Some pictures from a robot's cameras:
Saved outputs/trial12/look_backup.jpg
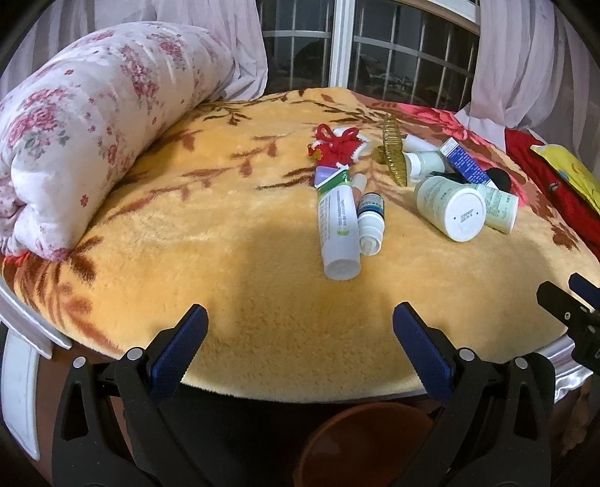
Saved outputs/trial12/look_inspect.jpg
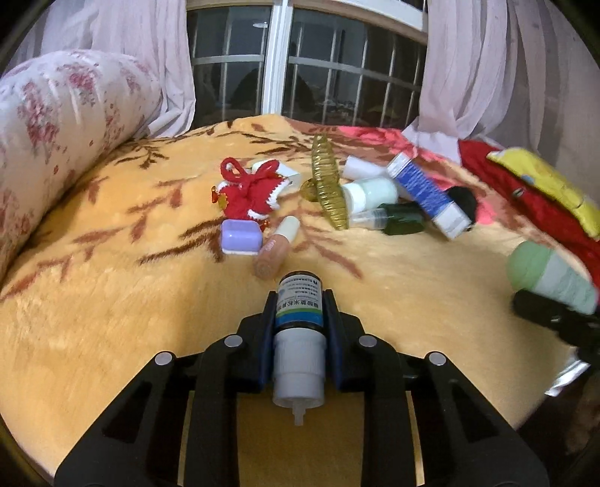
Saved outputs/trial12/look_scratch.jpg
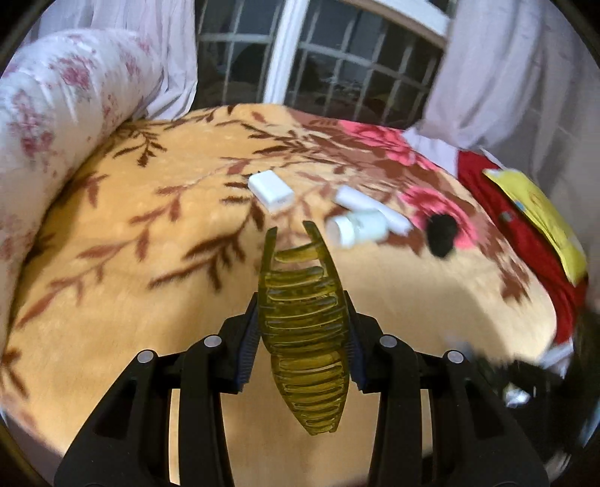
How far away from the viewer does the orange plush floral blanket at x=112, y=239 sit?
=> 187 millimeters or so.
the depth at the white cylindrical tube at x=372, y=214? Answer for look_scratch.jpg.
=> About 272 millimeters.
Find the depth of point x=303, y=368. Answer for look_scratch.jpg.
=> It's about 87 millimeters away.
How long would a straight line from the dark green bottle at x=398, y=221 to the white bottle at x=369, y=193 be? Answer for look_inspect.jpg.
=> Straight line: 42 millimeters.
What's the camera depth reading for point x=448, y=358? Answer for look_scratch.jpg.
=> About 60 millimeters from the camera.
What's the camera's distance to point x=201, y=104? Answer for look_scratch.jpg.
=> Roughly 582 millimeters from the viewpoint.
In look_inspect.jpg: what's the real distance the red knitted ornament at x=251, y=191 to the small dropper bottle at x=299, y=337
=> roughly 140 millimeters
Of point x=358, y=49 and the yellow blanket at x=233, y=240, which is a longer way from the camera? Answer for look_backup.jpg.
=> The farther one is point x=358, y=49.
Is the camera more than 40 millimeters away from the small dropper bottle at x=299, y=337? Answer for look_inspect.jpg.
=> yes
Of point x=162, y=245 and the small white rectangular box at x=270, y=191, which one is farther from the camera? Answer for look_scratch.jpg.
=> The small white rectangular box at x=270, y=191, by depth.
